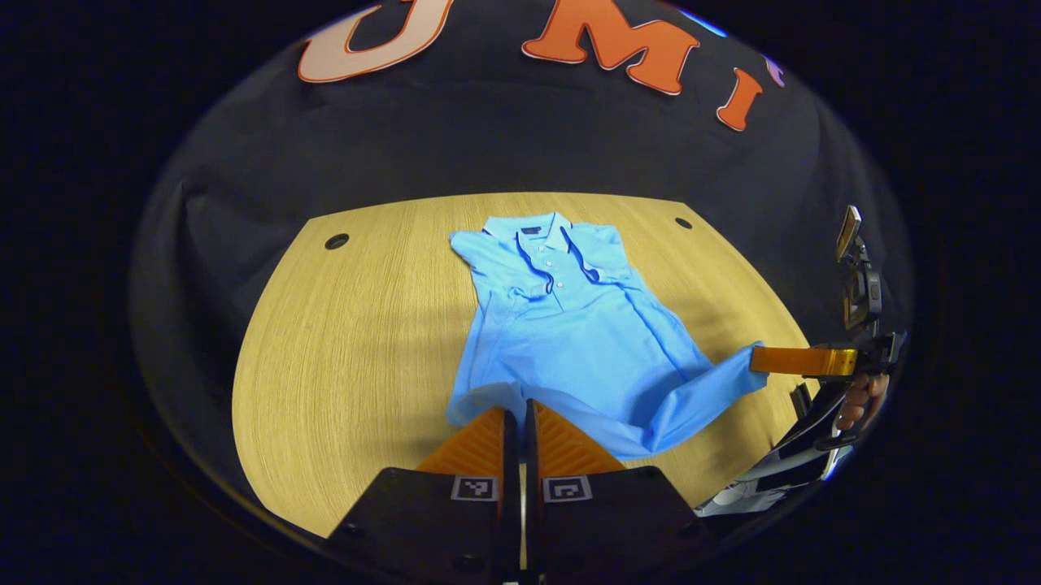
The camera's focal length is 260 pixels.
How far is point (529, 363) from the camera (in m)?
0.297
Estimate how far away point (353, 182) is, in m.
0.421
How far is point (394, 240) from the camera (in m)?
0.456
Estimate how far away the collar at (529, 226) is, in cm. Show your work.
Physical span ≈ 14.9 cm
Endpoints: (487, 219), (562, 232)
Apparent span = sqrt((562 - 487)^2 + (232 - 219)^2) = 76 px
Distance from the camera = focal length * physical span / apparent span = 260 * 14.9 / 76 = 51.0 cm
